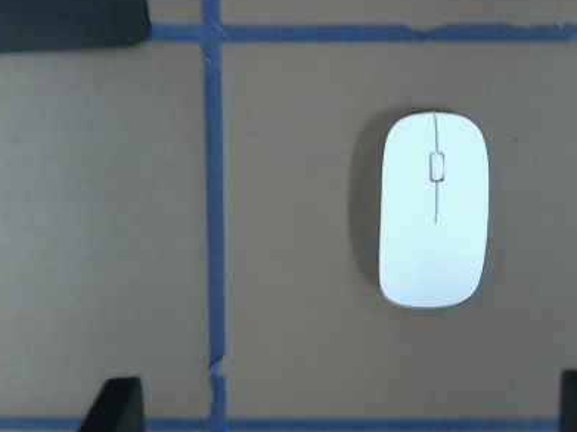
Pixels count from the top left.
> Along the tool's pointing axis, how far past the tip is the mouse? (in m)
0.201 m.
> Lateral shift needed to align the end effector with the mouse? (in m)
Right: 0.059 m.
